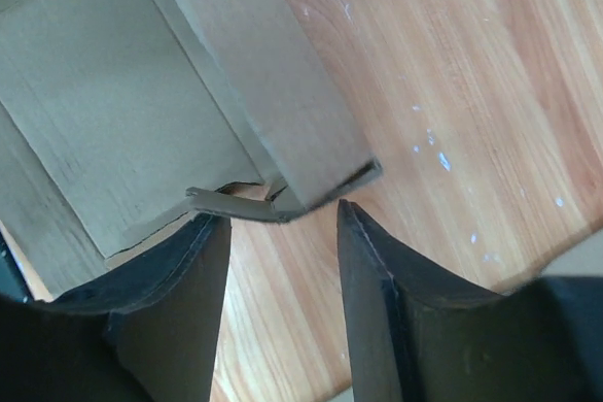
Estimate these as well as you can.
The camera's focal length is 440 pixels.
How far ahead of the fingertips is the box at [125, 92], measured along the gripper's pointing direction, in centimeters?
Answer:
6.4 cm along the approach axis.
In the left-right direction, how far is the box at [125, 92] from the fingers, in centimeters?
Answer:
Maybe 6.3 cm left.
